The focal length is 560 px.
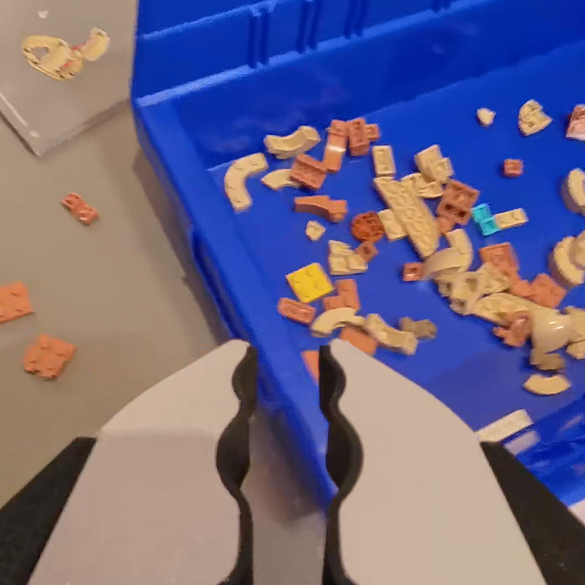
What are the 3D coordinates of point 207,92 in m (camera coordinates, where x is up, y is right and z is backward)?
(0.081, -0.036, -0.254)

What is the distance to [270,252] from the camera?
27.7cm

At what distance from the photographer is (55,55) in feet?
1.012

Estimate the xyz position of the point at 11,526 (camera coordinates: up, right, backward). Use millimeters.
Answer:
(-33, -39, -73)

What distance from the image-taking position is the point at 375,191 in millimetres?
301

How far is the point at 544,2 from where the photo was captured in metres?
0.315

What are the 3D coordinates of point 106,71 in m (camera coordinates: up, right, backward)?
(0.109, -0.096, -0.309)

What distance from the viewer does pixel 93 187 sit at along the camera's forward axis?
28.3 cm

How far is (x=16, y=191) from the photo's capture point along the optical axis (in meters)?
0.276

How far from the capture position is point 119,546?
0.070m

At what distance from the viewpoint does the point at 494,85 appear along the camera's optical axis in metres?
0.339

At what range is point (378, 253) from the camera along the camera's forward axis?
11.25 inches
